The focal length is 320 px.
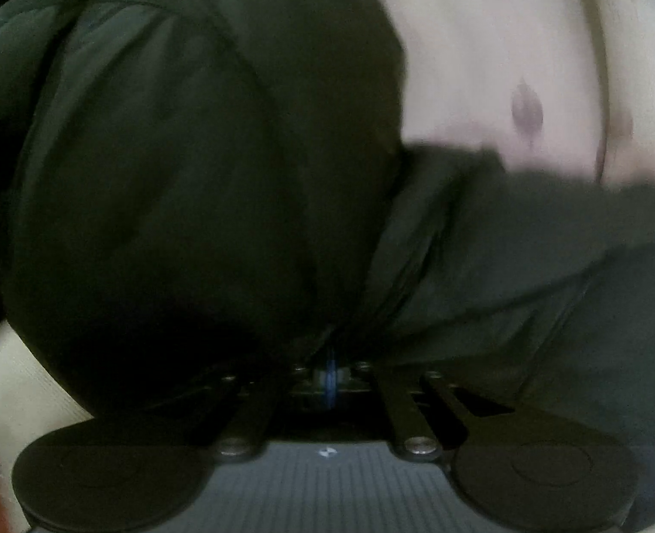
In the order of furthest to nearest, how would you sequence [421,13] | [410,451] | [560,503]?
[421,13] → [410,451] → [560,503]

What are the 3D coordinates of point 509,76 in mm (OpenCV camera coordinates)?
(226, -241, 301)

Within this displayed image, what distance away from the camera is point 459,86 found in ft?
1.098

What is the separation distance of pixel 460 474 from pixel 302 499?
3.0cm

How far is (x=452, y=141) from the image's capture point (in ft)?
1.236

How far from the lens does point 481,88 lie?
325mm

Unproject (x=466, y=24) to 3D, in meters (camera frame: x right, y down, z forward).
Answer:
(0.170, -0.305, 0.286)

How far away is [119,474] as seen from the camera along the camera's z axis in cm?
4.1

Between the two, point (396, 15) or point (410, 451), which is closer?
point (410, 451)

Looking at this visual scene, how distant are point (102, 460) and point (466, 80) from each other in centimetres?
45.2

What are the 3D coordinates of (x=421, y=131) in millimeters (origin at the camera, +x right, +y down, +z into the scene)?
(123, -180, 385)

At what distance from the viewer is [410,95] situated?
36.3 centimetres

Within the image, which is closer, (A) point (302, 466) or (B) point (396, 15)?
(A) point (302, 466)

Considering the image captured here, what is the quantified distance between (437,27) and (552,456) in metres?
0.432

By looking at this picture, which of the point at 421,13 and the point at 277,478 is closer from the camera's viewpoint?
the point at 277,478

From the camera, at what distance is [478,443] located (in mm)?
55

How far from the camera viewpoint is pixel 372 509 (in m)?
0.042

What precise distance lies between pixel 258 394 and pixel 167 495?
42 millimetres

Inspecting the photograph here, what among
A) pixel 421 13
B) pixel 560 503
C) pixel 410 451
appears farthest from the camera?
pixel 421 13

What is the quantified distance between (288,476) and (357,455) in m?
0.015

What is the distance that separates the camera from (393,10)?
295 millimetres

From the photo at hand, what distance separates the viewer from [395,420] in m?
0.067

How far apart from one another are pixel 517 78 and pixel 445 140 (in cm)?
13.5
